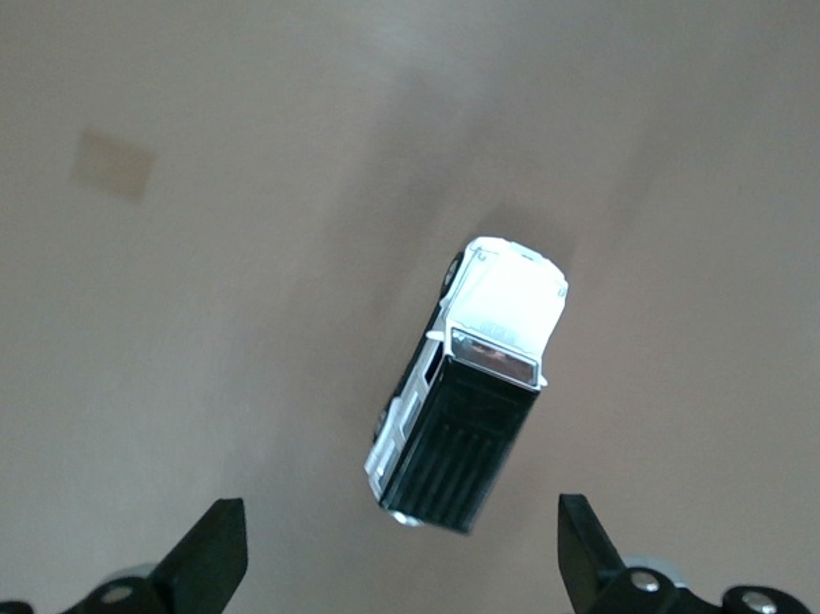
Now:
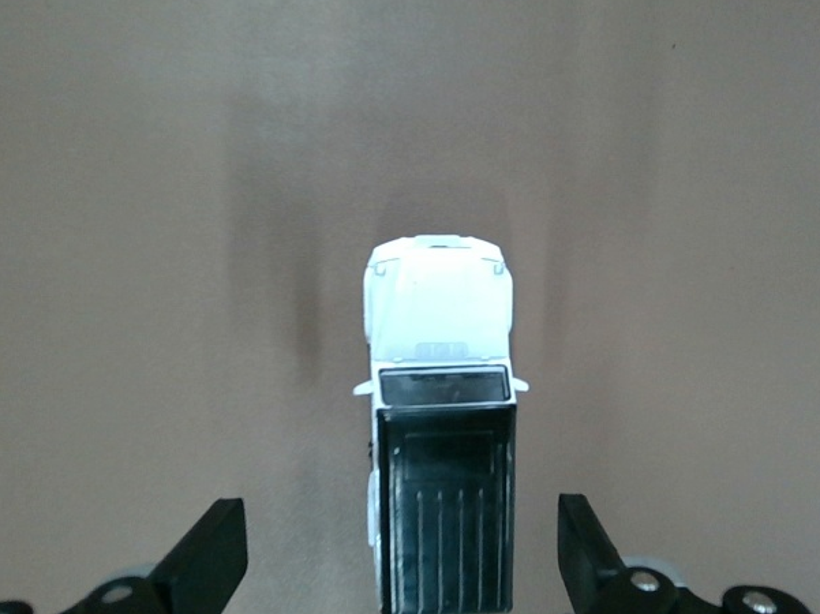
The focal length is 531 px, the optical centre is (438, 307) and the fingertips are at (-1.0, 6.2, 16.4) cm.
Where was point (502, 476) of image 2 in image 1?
[507, 437]
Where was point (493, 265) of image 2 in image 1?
[559, 288]
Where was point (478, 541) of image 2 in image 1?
[470, 476]
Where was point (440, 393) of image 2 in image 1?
[488, 361]
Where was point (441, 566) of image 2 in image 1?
[437, 483]
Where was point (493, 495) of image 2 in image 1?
[495, 447]
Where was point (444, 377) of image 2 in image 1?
[494, 351]
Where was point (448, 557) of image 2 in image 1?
[445, 478]
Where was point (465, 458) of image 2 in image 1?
[489, 414]
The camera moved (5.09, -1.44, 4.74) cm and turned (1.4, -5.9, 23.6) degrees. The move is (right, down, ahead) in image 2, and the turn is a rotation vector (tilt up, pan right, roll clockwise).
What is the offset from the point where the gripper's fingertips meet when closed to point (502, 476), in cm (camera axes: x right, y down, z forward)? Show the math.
Same point in image 1: (507, 437)
Lens distortion: small
Corrected for the turn = (507, 437) rotated by (-1.4, 5.9, -23.6) degrees = (613, 403)
Disparity in x = 613 − 502 = 111 px
Pixels from centre = 613 − 438 = 175 px
Depth = (focal length × move right − pixels from centre × move ahead) / disparity = (531 × 5.09 − 175 × 4.74) / 111 = (2702.79 − 829.5) / 111 = 1873.29 / 111 = 16.9 cm
Right of the camera = (x − centre x) × depth / focal length = (502 − 438) × 16.9 / 531 = 2.0 cm
Down from the camera = (y − centre y) × depth / focal length = (476 − 307) × 16.9 / 531 = 5.4 cm
From the fingertips = (right, down, depth) − fingertips = (2.0, 5.4, 16.9) − (-1.0, 6.2, 16.4) = (3.0, -0.8, 0.5) cm
Between the fingers? maybe
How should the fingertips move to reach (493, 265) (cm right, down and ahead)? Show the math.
Same point in image 1: (559, 288)
Lens distortion: small
Corrected for the turn = (559, 288) rotated by (-1.4, 5.9, -23.6) degrees = (601, 241)
Disparity in x = 601 − 493 = 108 px
Pixels from centre = 601 − 438 = 163 px
Depth = (focal length × move right − pixels from centre × move ahead) / disparity = (531 × 5.09 − 163 × 4.74) / 108 = (2702.79 − 772.62) / 108 = 1930.17 / 108 = 17.9 cm
Right of the camera = (x − centre x) × depth / focal length = (493 − 438) × 17.9 / 531 = 1.9 cm
Down from the camera = (y − centre y) × depth / focal length = (265 − 307) × 17.9 / 531 = -1.4 cm
From the fingertips = (right, down, depth) − fingertips = (1.9, -1.4, 17.9) − (-1.0, 6.2, 16.4) = (2.9, -7.6, 1.5) cm
Between the fingers? no
